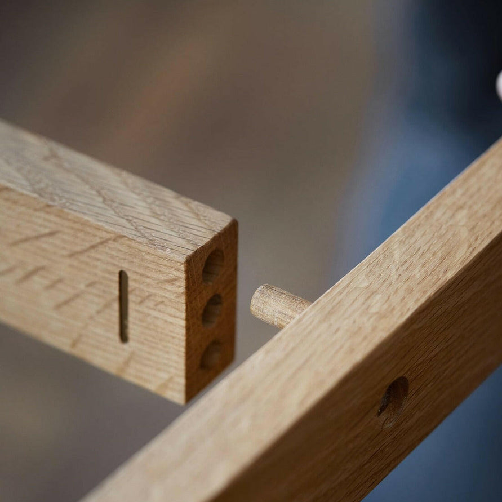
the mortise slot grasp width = 2 mm.
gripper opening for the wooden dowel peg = 9 mm.
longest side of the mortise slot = 18 mm.
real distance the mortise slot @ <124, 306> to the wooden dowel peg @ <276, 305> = 41 mm.
